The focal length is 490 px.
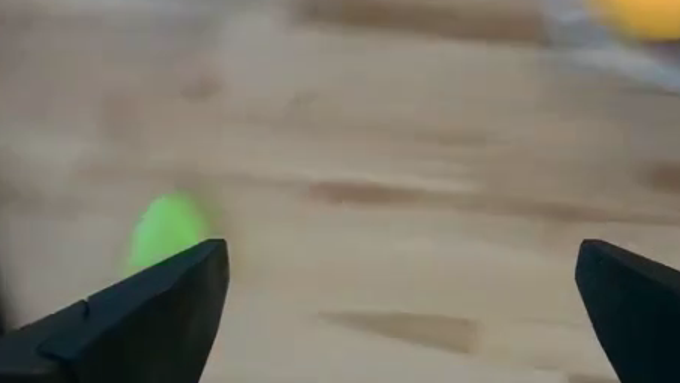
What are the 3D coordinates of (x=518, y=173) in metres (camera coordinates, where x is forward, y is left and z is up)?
(0.276, -0.104, 0.010)

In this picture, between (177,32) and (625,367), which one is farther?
(177,32)

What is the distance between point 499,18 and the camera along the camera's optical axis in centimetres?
24.0

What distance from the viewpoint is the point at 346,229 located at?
0.309 m

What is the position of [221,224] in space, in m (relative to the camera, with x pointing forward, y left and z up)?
(0.321, 0.076, -0.021)

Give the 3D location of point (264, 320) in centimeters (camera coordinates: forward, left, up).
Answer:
(35.3, 5.3, -9.2)

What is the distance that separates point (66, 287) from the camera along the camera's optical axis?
14.35 inches

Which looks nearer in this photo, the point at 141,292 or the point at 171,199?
the point at 141,292

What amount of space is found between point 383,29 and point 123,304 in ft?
0.689

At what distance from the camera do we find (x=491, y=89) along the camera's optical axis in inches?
10.09

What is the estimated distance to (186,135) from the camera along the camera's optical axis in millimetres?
295

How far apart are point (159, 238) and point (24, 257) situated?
0.125 meters

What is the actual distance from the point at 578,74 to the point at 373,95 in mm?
110

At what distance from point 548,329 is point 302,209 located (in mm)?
185

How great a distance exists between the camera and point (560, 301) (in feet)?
1.022

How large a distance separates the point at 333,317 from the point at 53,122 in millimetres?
218

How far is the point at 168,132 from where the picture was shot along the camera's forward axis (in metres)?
0.296

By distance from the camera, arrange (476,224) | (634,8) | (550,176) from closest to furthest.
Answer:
(634,8), (550,176), (476,224)

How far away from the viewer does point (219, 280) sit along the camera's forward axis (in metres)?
0.104

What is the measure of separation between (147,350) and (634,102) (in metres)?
0.264

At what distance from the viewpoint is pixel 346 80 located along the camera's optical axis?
266 mm

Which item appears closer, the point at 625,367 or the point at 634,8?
the point at 625,367

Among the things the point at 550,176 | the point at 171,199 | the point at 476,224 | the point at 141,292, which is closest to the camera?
the point at 141,292
